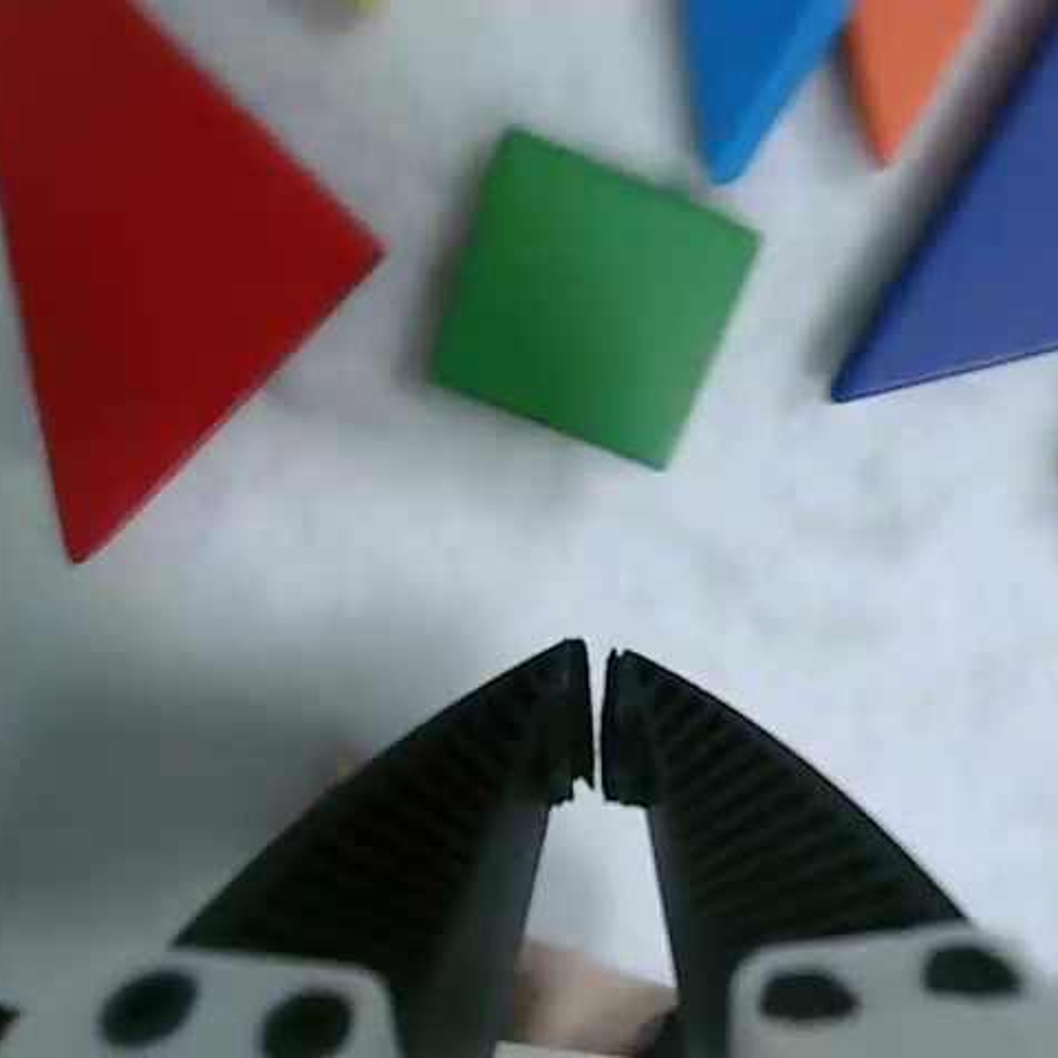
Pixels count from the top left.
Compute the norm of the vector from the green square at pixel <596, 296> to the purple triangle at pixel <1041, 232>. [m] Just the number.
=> 0.059
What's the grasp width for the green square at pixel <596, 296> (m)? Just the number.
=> 0.038
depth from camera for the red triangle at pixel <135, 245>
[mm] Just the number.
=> 134
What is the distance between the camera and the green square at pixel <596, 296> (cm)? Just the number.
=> 13.5
